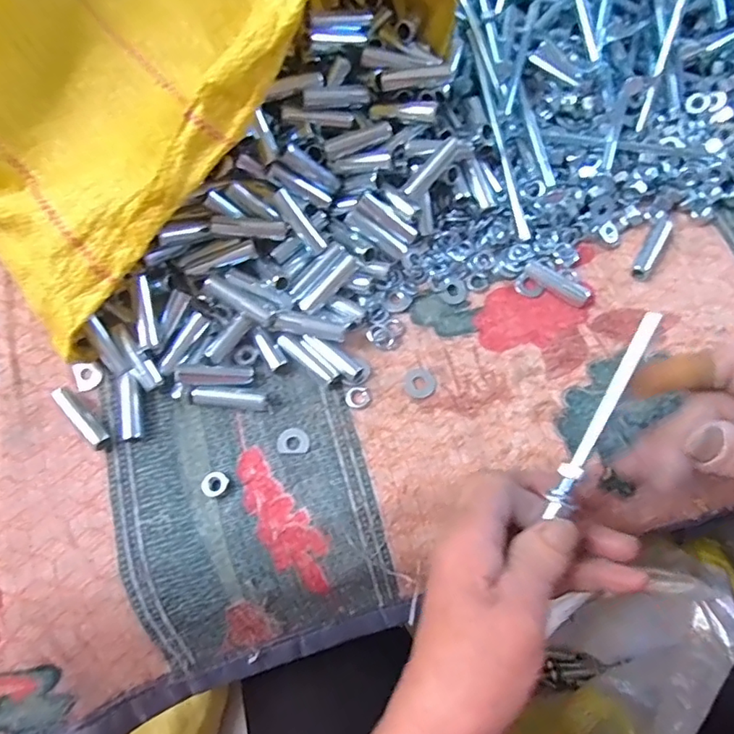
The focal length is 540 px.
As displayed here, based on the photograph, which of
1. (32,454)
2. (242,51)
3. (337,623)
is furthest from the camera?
(337,623)

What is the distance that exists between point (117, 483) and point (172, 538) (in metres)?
0.04

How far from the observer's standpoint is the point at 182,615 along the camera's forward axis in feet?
0.96

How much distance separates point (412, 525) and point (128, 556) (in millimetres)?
153

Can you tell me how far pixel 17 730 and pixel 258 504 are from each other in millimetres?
175

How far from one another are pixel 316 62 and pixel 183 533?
0.28 m

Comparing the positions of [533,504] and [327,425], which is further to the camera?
[327,425]

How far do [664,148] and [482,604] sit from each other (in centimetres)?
31.6

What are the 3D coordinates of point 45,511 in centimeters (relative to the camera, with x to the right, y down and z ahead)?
(-17.3, 7.7, 28.7)

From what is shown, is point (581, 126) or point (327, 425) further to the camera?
point (581, 126)

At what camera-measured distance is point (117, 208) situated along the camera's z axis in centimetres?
27.3

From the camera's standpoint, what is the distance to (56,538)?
28.4 centimetres

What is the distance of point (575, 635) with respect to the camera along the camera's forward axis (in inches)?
26.14

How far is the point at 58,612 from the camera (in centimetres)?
28.0

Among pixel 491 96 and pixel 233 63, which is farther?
pixel 491 96

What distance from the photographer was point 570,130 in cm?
35.2

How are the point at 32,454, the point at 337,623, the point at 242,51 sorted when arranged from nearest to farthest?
the point at 242,51, the point at 32,454, the point at 337,623

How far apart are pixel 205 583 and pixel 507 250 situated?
0.887 ft

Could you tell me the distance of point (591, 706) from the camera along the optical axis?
55.9 centimetres

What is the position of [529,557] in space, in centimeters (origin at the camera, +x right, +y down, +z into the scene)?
(7.2, 8.5, 23.9)

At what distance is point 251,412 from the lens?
317 millimetres

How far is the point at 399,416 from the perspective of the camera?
12.46 inches

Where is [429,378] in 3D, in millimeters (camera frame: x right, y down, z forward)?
(38, 7, 324)
